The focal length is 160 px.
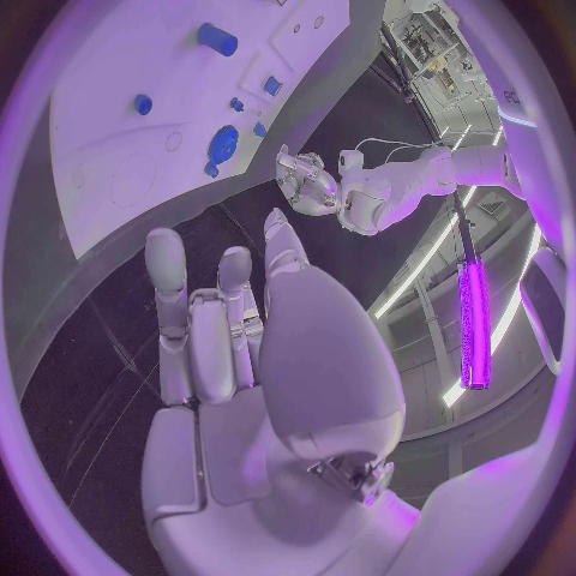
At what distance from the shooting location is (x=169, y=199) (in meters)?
0.23

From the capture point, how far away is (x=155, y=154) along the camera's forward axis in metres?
0.13

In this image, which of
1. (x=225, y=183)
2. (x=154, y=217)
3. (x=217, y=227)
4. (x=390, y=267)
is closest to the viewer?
(x=154, y=217)

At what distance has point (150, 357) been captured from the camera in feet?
1.75

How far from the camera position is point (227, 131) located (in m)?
0.21

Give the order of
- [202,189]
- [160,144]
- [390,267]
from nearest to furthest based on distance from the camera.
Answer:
[160,144], [202,189], [390,267]

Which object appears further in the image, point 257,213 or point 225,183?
point 257,213

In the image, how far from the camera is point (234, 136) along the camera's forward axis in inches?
8.83

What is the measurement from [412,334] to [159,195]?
10.769 feet

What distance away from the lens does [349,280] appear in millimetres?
1241

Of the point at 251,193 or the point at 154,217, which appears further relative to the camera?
the point at 251,193

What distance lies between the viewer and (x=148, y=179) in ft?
0.48

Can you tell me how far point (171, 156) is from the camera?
158 mm

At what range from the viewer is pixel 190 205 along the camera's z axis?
11.66 inches

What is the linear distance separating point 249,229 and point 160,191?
718mm

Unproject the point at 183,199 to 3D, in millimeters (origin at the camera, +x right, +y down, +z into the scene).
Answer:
(-191, -135, 261)

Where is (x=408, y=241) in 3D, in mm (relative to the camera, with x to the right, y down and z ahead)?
(1070, -310, 1111)

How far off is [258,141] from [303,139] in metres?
0.35

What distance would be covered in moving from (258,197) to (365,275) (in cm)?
94.6

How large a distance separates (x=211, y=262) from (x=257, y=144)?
0.54 metres

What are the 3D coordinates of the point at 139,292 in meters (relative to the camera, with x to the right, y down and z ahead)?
(-0.637, 0.017, 0.558)

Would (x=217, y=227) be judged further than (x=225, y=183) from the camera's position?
Yes

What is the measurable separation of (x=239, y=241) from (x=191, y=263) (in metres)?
0.28
